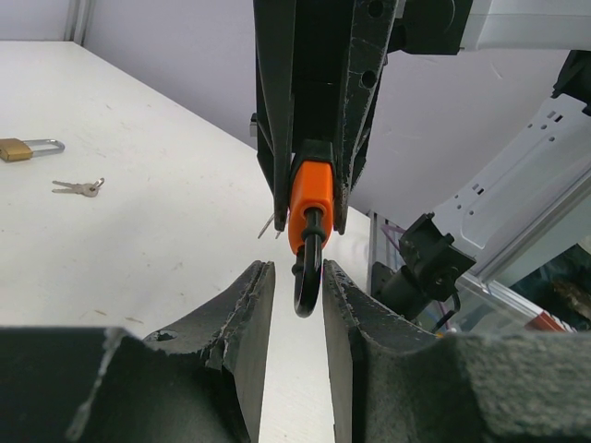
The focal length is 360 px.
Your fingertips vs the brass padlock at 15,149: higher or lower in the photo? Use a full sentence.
In the photo, the fingertips appear lower than the brass padlock at 15,149.
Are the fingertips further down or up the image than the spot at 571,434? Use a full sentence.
In the image, the fingertips appear further up.
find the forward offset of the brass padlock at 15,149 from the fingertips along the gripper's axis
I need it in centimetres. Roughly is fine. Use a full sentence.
Depth-wise, along the approach, the brass padlock at 15,149 lies in front of the fingers by 23 centimetres.
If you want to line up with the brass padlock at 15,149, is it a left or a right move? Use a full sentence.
With the gripper as reference, the brass padlock at 15,149 sits to the left.
